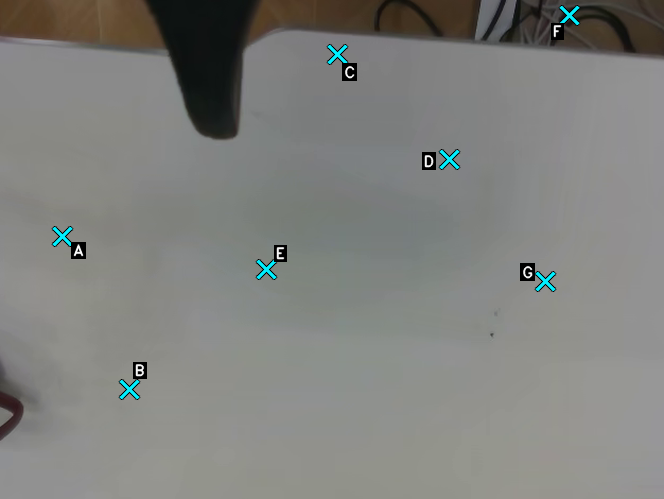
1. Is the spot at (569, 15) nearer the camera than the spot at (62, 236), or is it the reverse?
spot at (62, 236)
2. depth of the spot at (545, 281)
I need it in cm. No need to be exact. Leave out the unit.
54
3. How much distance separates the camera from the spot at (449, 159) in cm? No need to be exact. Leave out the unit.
49
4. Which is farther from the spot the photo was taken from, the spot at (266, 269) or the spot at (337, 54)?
spot at (266, 269)
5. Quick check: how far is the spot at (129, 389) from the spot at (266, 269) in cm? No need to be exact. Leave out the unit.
19
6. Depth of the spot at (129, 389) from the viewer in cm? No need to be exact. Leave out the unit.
61
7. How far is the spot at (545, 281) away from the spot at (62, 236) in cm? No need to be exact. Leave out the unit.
40
